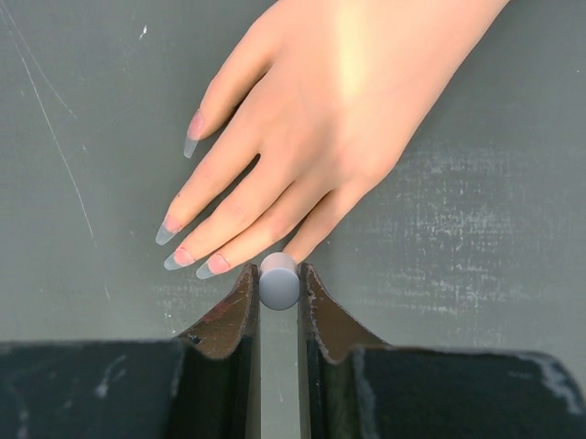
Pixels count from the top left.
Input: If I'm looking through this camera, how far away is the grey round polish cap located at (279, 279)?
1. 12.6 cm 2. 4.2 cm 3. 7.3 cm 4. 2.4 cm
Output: 1
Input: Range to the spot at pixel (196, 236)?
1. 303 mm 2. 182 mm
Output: 2
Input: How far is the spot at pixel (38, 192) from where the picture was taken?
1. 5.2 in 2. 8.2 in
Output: 2
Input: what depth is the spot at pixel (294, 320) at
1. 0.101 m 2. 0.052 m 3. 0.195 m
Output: 3
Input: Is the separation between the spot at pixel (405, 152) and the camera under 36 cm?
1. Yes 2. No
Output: 1
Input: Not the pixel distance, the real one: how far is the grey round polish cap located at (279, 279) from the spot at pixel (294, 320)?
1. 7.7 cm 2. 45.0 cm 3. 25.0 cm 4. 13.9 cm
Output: 1
